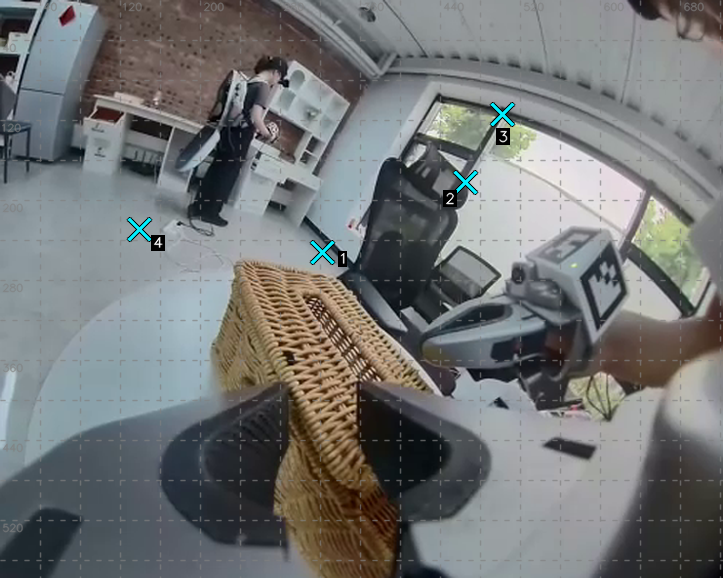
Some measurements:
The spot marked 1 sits 2.68 m from the camera.
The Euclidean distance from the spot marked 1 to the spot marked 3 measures 2.67 m.
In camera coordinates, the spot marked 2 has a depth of 0.90 m.
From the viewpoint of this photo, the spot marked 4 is 1.02 m away.
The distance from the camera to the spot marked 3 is 1.87 m.
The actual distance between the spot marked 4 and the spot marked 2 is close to 1.99 m.
